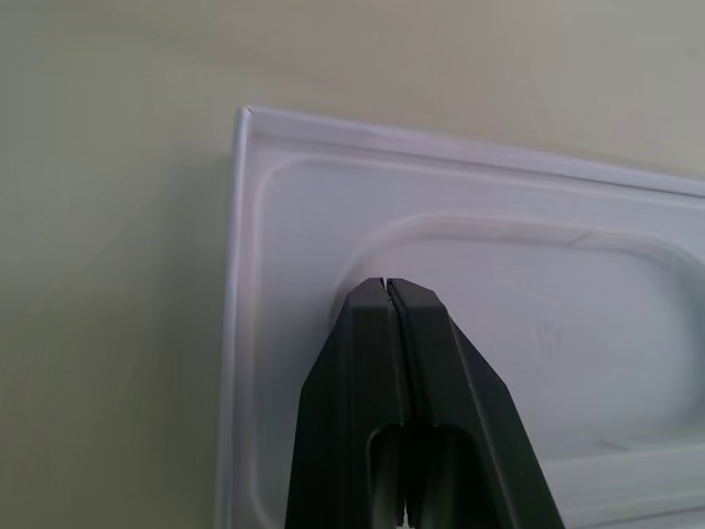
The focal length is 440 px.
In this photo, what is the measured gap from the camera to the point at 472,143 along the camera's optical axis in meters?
0.12

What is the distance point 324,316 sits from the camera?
9.6 centimetres

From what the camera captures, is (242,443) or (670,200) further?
(670,200)

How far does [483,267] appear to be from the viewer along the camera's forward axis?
0.11 metres

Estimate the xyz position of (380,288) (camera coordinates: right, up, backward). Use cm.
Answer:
(0.7, -0.5, -8.7)

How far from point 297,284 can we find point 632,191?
11.4cm

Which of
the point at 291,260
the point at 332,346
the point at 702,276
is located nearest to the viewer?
the point at 332,346

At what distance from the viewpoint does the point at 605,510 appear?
101 mm

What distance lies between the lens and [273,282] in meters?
0.10

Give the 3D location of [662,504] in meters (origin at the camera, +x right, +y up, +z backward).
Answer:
(0.078, -0.059, -0.106)

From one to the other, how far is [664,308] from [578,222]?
0.04m

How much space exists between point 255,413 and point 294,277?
0.03 metres

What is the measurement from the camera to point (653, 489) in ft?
0.35

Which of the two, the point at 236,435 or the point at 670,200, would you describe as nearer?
the point at 236,435

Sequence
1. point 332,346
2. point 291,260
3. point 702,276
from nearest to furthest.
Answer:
point 332,346 → point 291,260 → point 702,276

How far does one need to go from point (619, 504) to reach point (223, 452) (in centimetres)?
9.4

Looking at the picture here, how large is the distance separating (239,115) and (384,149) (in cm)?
3.7

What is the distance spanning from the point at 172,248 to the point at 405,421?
67mm

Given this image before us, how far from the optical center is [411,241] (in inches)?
4.30

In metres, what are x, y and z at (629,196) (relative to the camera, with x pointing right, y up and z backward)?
(0.089, 0.021, -0.136)

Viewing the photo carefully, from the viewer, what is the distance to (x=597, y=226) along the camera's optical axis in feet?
0.41

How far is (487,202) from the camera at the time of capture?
0.385 feet

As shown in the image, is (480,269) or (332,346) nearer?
(332,346)
